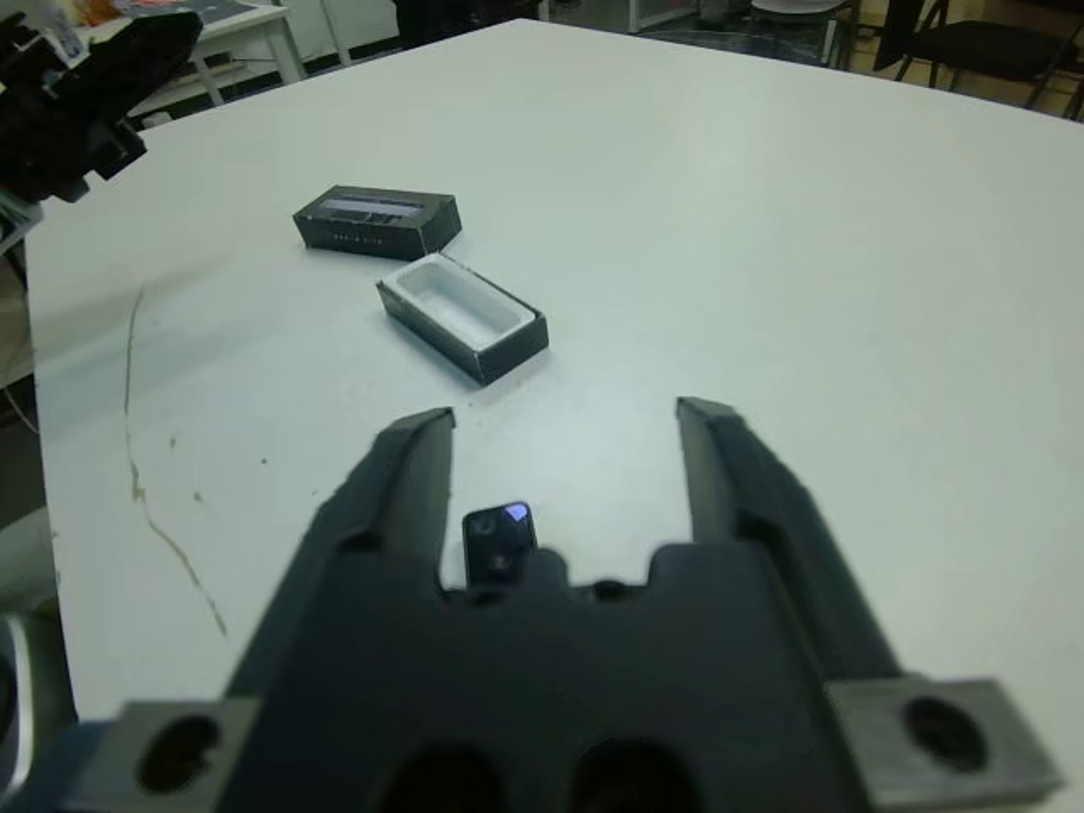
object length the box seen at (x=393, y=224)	13 centimetres
